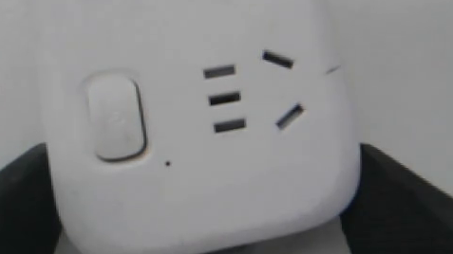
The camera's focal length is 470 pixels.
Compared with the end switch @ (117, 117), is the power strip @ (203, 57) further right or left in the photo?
Right

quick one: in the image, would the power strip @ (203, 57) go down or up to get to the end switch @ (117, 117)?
Down

